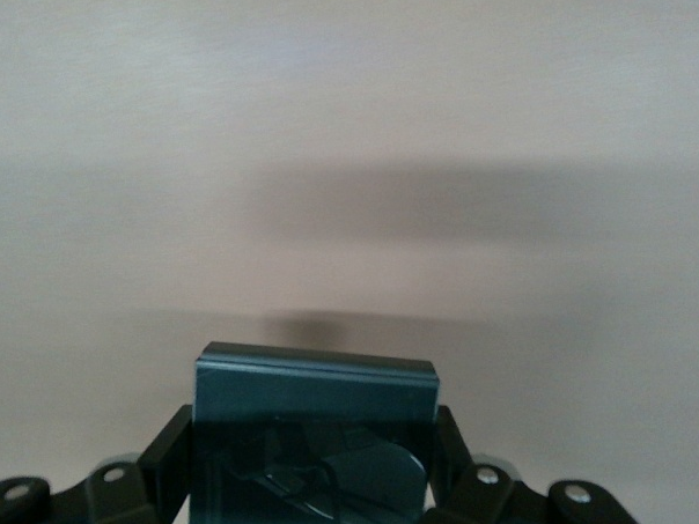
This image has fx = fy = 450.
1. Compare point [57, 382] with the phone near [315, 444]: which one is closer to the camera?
phone near [315, 444]
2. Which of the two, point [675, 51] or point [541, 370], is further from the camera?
point [541, 370]
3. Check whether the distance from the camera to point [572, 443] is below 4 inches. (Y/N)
N
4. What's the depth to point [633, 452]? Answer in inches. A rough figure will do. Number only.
9
